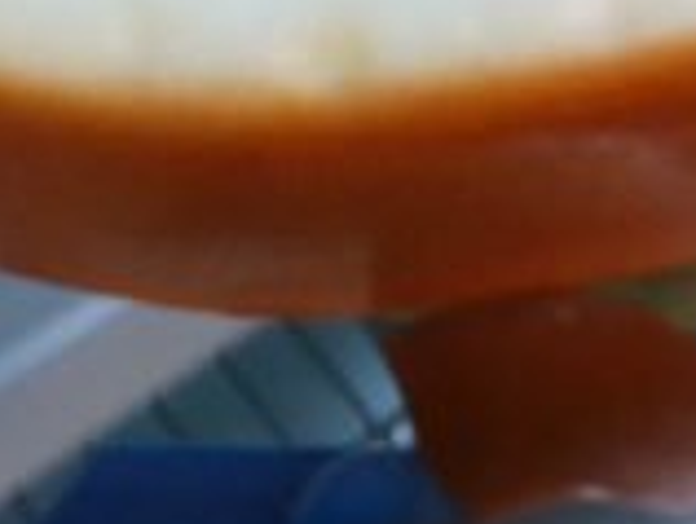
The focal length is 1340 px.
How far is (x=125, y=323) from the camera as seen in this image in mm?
198

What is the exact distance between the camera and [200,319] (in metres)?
0.202

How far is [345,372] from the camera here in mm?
301

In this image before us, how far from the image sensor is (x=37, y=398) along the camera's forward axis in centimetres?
19.7

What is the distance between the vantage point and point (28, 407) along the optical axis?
0.647 ft

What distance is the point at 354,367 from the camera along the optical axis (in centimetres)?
30.2

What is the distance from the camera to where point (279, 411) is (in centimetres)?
30.0
